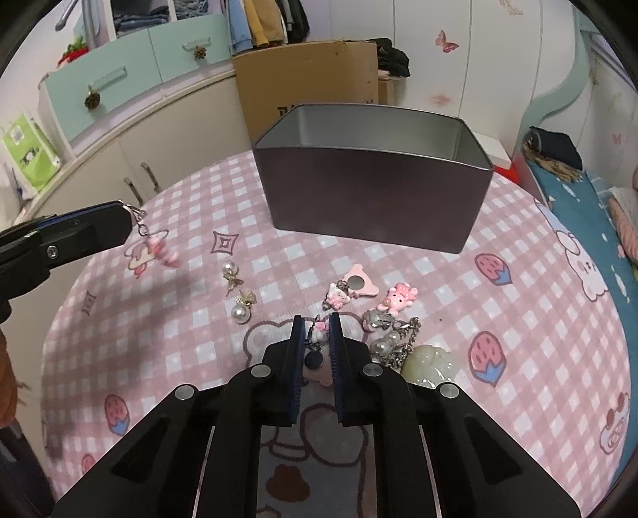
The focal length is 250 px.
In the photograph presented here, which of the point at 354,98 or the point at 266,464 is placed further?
the point at 354,98

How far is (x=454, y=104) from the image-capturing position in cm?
97.9

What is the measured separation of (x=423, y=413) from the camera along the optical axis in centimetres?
6.2

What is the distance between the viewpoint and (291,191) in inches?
5.91

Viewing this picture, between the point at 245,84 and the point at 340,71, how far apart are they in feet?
1.216

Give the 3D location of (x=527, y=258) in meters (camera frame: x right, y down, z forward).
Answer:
(0.169, -0.006, 0.142)

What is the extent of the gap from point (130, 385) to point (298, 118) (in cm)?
24.5

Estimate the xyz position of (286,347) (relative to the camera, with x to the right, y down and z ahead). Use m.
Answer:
(-0.012, 0.033, 0.096)

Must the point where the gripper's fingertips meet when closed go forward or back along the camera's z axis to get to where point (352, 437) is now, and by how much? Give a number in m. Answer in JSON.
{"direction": "back", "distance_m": 0.035}

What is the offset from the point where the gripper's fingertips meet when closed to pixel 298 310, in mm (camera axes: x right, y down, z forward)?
(-10, -10, 11)

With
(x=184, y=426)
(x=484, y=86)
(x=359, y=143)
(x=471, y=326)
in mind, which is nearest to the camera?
(x=184, y=426)

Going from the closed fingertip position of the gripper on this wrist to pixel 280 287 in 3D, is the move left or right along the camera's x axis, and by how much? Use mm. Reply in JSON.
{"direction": "left", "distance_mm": 23}

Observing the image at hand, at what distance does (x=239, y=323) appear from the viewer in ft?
0.453

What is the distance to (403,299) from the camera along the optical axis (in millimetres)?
130

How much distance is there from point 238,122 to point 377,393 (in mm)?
1012

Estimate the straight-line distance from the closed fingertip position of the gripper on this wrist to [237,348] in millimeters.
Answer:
46

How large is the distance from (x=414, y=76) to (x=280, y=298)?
143.5 cm

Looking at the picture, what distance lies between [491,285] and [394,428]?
13.0cm

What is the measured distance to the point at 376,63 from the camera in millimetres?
697

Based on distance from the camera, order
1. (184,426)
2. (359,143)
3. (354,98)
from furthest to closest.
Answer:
(354,98) > (359,143) > (184,426)

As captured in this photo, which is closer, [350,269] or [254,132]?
[350,269]

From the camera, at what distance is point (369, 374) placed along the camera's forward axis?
0.076 metres

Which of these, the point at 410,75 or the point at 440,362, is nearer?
the point at 440,362

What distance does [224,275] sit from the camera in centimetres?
16.2

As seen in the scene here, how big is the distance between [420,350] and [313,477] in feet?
0.271

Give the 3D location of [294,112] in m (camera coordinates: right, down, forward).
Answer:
(-0.017, -0.130, 0.181)

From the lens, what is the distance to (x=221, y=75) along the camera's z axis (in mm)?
645
